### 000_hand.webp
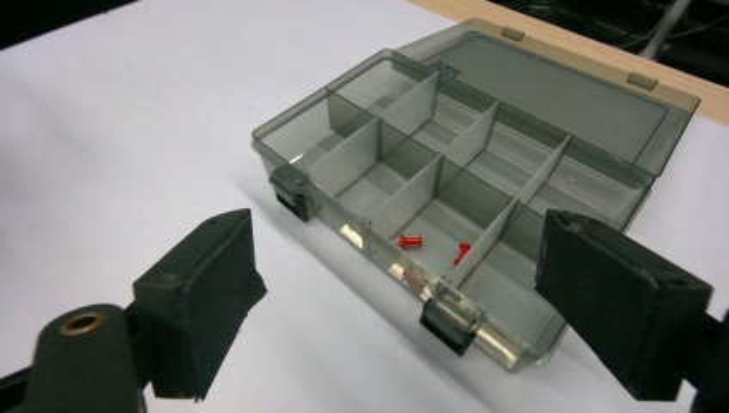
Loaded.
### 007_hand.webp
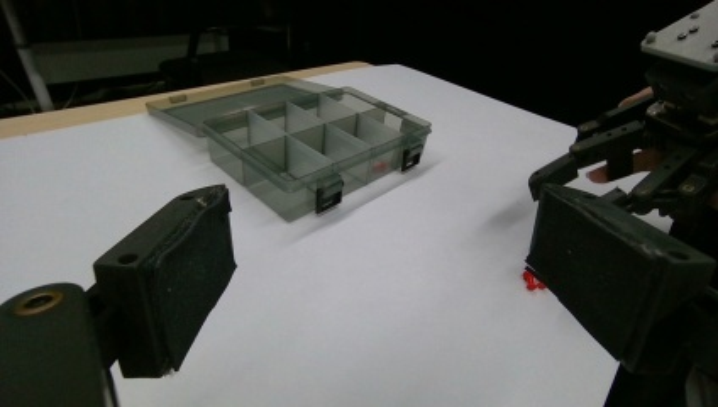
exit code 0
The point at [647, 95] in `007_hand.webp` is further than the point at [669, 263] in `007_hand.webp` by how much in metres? 0.208 m
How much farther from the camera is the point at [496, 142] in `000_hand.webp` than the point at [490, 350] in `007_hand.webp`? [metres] 0.040 m
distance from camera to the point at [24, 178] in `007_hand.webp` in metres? 0.302 m
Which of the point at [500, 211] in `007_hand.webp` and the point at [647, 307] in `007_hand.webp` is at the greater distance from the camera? the point at [500, 211] in `007_hand.webp`
